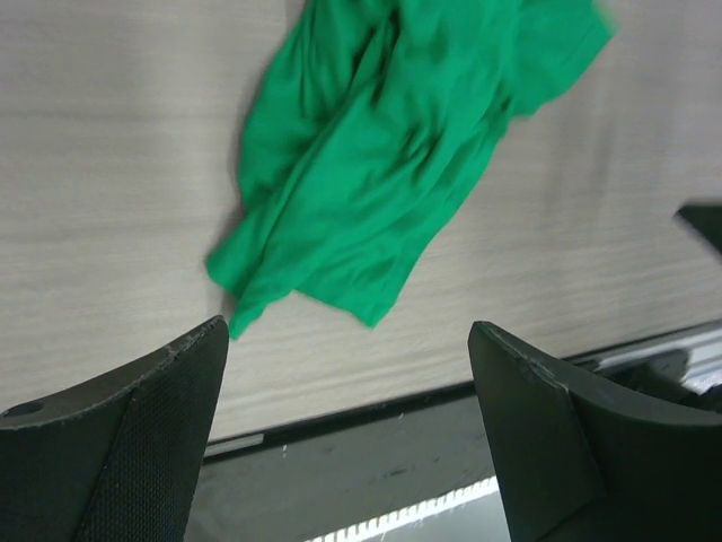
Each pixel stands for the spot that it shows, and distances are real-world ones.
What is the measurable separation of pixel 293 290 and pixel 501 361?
0.221m

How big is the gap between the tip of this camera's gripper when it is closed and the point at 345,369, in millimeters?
220

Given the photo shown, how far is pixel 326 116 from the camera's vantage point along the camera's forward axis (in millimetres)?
274

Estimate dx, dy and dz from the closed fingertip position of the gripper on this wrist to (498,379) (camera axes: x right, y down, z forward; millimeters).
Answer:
(41, 11, -28)

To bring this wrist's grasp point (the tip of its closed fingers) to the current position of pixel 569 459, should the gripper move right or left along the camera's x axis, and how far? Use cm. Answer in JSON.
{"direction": "right", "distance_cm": 4.3}

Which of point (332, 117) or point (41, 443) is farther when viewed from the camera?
point (332, 117)

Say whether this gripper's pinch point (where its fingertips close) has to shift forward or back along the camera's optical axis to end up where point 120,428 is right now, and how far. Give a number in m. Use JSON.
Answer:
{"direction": "back", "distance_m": 0.070}

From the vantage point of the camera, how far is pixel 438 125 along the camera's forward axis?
0.888 ft

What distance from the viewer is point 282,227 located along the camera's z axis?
0.919 ft

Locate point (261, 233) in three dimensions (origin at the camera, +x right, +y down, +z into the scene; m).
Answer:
(-0.064, -0.025, 0.280)

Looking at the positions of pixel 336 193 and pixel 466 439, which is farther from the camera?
pixel 466 439

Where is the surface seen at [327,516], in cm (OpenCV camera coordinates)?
(-3.1, 21.6, 39.1)

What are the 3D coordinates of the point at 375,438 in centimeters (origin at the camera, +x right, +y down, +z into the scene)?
(1.1, 14.6, 39.0)

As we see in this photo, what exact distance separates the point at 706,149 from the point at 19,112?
608 millimetres

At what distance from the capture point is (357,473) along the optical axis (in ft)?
1.287

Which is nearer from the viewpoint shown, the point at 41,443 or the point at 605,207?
the point at 41,443

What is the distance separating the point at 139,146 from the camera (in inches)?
10.15

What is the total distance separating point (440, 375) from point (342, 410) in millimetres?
97

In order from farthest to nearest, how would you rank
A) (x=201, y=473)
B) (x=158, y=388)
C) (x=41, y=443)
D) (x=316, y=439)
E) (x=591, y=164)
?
(x=591, y=164), (x=316, y=439), (x=201, y=473), (x=158, y=388), (x=41, y=443)

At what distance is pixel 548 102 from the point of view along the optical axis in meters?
0.371

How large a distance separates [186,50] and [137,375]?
227 millimetres

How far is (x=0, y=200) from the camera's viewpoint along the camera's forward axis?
0.781 ft

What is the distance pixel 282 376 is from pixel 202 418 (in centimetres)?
21.9

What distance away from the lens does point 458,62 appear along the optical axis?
26.7cm

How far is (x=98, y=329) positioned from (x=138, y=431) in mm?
225

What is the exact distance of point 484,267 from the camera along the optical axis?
0.391 meters

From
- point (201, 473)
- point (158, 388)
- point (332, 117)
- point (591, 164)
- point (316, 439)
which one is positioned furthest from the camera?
point (591, 164)
